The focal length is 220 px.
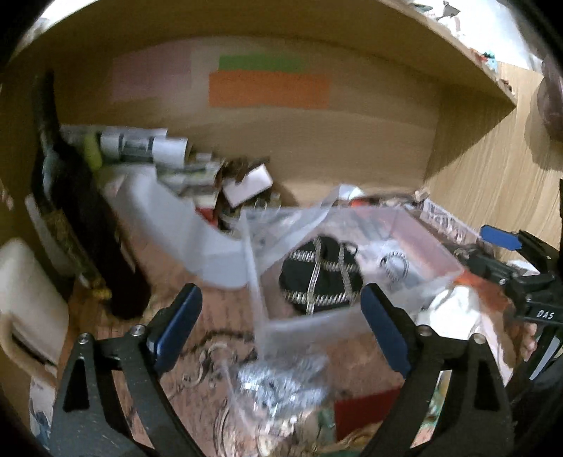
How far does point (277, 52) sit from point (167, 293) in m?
0.40

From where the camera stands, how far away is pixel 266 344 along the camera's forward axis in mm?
155

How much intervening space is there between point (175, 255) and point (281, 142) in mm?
260

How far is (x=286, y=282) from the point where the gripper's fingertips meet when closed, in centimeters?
10.1

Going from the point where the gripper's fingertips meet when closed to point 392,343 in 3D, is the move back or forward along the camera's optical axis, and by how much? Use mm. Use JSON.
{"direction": "back", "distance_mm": 61}

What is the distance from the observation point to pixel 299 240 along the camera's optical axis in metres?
0.34

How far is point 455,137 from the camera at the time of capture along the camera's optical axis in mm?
353

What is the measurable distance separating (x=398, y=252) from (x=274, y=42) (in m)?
0.41

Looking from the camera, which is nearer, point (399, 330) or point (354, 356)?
point (399, 330)

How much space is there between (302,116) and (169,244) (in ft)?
0.98

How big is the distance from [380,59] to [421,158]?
0.893 ft

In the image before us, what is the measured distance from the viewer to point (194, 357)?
0.18 m

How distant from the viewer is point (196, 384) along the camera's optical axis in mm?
152

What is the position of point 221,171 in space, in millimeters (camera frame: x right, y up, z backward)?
(-90, 82, -305)

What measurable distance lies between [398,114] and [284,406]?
524mm

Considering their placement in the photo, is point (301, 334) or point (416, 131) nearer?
point (301, 334)

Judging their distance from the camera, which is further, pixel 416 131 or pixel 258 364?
pixel 416 131

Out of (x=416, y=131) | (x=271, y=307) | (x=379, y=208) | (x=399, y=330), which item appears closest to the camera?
(x=399, y=330)

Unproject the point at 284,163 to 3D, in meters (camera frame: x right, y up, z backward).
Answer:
(0.006, 0.120, -0.393)

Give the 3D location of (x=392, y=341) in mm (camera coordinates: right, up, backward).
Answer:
(45, -46, -70)

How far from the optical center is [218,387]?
6.05 inches

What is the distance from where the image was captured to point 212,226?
306 millimetres

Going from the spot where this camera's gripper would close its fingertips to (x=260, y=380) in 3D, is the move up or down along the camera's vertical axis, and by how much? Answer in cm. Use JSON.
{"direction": "down", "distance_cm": 8.9}

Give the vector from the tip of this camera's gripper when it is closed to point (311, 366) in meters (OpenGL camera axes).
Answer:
(0.027, -0.087, -0.029)

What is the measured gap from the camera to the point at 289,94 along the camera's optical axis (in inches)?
12.51

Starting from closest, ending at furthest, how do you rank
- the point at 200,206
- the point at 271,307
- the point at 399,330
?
the point at 399,330 < the point at 271,307 < the point at 200,206

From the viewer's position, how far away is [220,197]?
318mm
